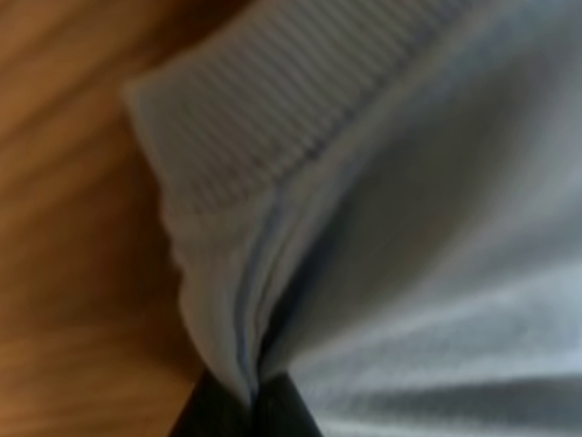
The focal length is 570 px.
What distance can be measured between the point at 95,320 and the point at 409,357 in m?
0.053

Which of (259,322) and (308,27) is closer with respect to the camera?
(308,27)

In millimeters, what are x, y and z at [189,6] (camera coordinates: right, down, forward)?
(-13, -27, 71)

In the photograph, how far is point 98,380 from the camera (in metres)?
0.102

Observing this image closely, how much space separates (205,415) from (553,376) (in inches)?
2.18

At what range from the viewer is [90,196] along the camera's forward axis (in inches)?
3.36

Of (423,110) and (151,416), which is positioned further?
(151,416)

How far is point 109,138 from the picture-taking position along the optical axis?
81mm

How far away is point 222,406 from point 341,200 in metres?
0.033

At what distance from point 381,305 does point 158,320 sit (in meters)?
0.037

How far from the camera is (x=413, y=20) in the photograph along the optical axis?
0.229 ft

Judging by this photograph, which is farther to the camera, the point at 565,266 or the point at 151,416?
the point at 151,416

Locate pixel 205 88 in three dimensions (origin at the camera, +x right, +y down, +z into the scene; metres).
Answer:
(-0.012, -0.018, 0.075)

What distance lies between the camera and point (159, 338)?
0.316 ft

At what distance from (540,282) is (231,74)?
53mm

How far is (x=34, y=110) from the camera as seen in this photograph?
80mm

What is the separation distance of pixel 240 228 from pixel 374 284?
0.022 meters

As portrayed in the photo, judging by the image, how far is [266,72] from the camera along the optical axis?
74 mm

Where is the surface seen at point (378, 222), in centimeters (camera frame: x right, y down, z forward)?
(1.2, 0.1, 8.3)

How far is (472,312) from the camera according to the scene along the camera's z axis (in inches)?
3.43

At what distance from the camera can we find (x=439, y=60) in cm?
7.2
